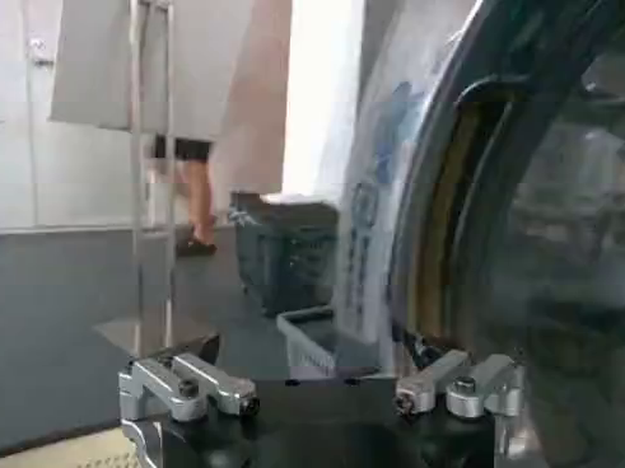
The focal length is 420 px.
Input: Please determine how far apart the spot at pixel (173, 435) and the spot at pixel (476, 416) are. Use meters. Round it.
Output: 0.10 m
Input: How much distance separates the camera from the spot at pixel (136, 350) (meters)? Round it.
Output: 1.10 m
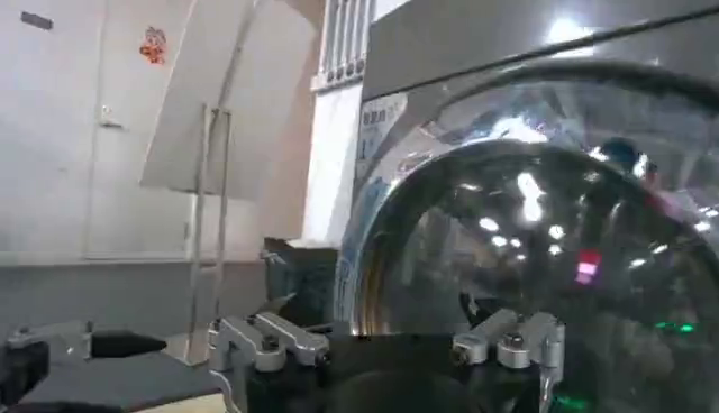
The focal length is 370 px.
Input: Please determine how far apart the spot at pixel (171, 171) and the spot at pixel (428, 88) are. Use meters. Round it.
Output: 1.15 m
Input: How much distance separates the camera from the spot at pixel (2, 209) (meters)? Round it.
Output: 2.17 m
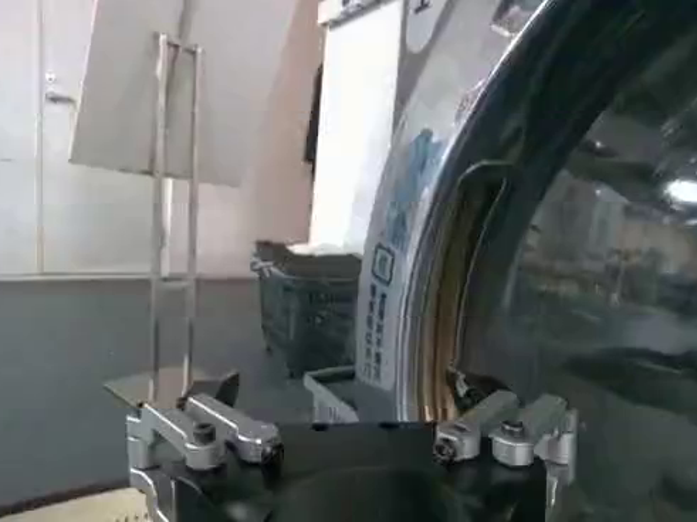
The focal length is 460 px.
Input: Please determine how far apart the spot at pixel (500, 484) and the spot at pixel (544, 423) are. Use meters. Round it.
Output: 0.03 m
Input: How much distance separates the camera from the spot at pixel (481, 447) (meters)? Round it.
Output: 0.14 m
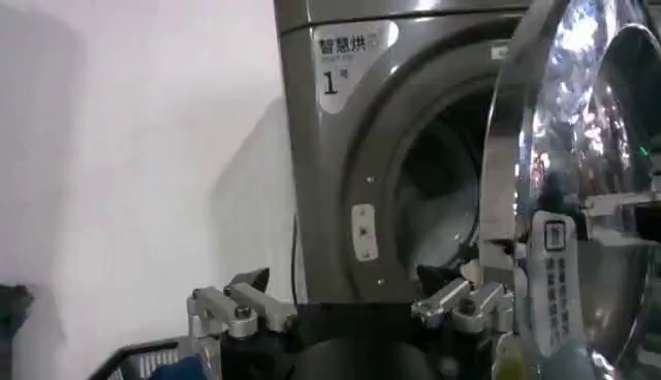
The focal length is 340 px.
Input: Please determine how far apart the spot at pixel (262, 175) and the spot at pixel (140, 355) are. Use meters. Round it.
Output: 0.75 m
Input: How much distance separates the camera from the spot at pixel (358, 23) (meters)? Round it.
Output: 0.49 m
